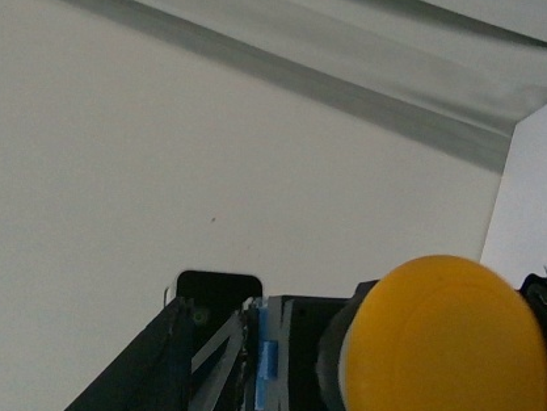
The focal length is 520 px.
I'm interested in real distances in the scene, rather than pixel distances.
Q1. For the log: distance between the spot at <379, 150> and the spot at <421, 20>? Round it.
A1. 25 centimetres

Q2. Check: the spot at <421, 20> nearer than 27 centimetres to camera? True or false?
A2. False

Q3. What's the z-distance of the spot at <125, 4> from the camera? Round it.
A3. 83 centimetres

